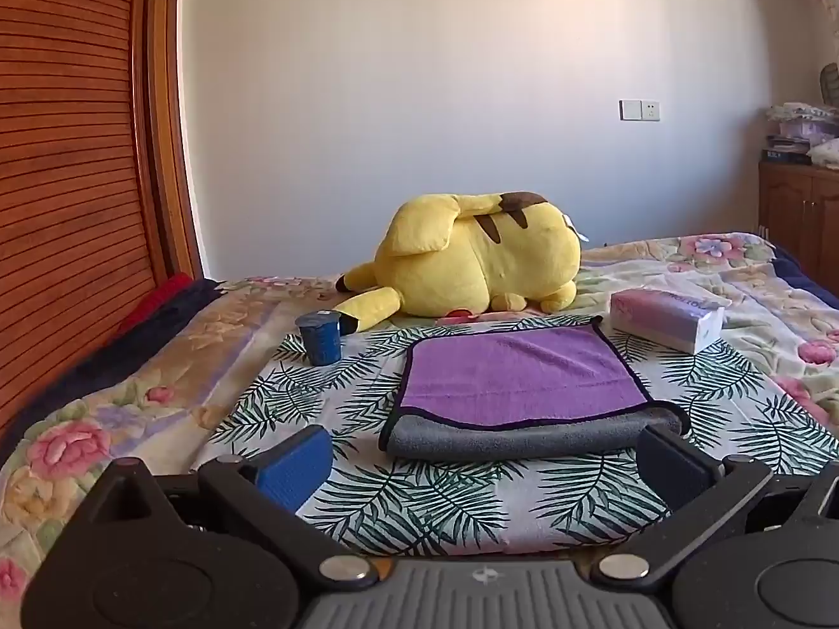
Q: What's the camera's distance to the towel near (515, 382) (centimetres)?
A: 57.3 cm
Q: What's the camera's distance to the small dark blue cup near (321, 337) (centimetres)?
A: 63.7 cm
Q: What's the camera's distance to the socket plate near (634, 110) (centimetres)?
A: 172.0 cm
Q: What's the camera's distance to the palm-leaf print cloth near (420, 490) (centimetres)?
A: 39.8 cm
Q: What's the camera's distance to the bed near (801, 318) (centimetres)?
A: 74.4 cm
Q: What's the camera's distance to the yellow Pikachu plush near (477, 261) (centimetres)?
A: 85.2 cm
